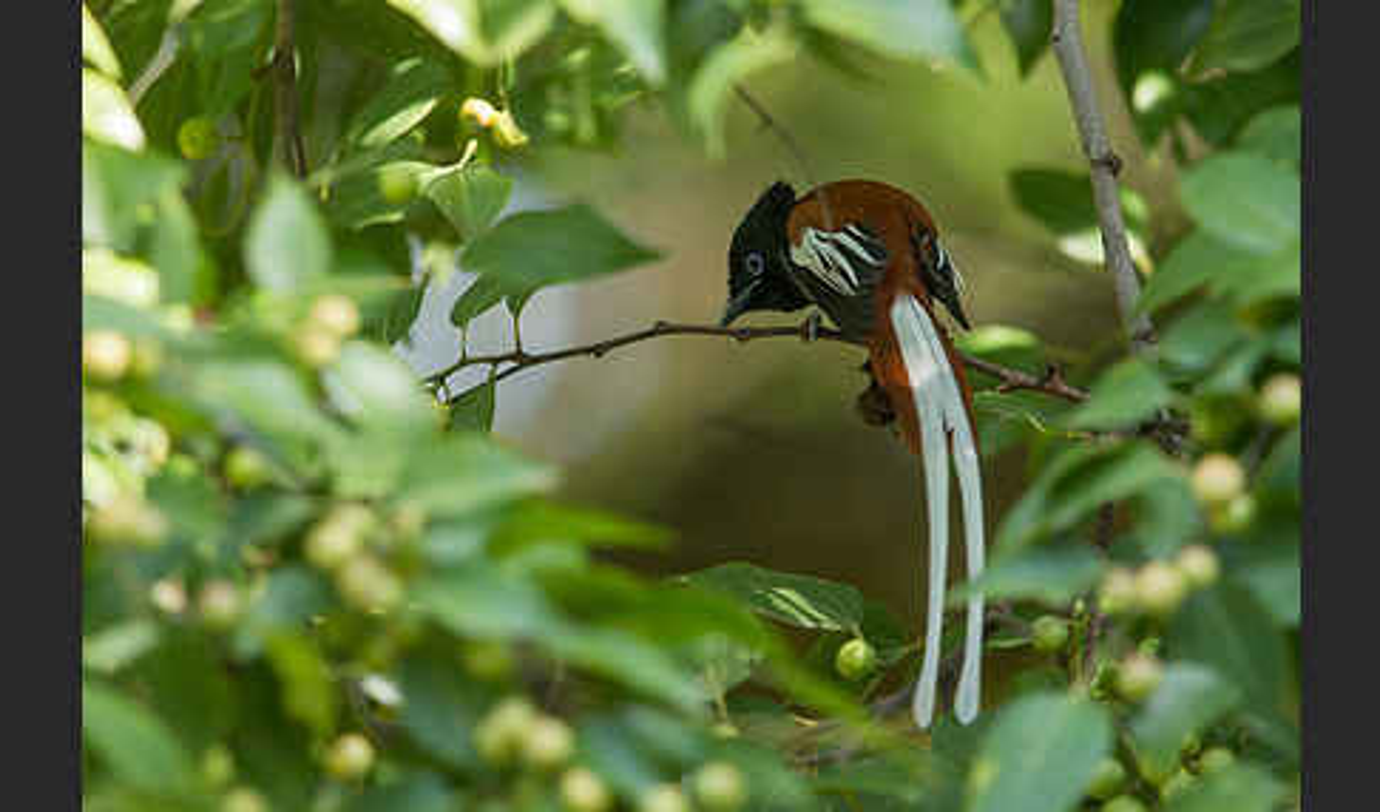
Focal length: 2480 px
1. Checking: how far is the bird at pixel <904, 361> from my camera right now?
about 82.2 cm
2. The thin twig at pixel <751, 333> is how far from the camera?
about 76.9 cm
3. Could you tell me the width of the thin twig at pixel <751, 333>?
about 0.4 cm
